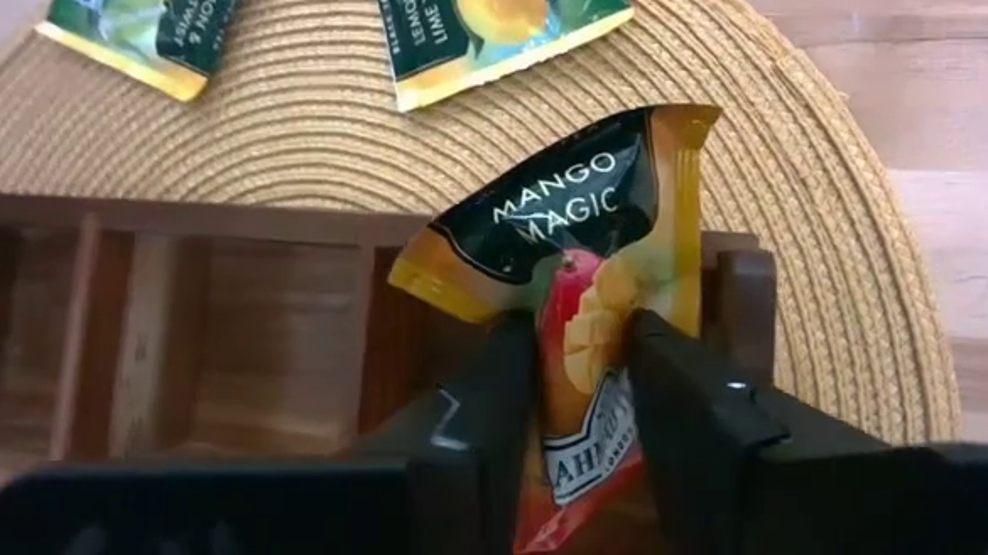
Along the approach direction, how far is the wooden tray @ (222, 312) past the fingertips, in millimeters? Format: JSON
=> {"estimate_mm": 58}
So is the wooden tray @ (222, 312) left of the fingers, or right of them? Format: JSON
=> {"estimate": "left"}
